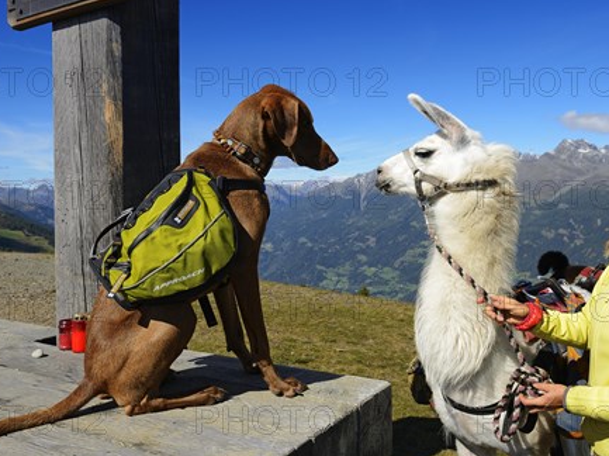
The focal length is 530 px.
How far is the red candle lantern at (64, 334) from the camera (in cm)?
389.3
